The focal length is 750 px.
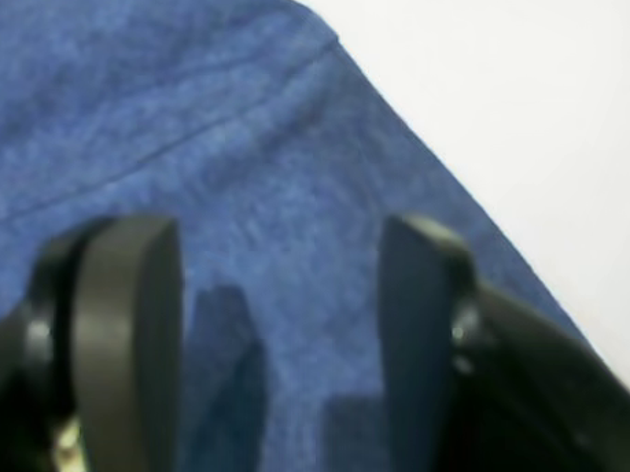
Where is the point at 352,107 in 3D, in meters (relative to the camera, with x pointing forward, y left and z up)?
(0.161, -0.008, 0.026)

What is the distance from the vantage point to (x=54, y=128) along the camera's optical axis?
0.521 ft

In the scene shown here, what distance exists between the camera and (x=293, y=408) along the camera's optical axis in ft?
0.499

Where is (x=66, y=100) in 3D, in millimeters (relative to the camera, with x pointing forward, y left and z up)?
(160, 52, 28)

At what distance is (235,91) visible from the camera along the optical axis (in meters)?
0.160

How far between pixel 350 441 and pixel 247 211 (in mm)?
52

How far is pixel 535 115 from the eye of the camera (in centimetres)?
16.5

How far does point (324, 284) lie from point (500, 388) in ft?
0.264

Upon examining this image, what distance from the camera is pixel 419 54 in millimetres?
166

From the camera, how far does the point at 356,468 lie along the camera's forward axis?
0.148m

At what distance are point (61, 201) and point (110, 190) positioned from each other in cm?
1.0

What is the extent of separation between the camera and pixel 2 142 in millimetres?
158

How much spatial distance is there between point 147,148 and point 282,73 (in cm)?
3.2

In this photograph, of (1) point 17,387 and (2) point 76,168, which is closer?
(1) point 17,387

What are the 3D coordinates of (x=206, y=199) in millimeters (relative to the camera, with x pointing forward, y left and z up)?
(157, 22, 7)

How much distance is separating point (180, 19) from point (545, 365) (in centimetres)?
11.5

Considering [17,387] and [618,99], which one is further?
[618,99]

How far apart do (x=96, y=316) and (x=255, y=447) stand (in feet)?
0.259

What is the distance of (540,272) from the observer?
160 mm

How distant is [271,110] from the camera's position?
15.9 cm
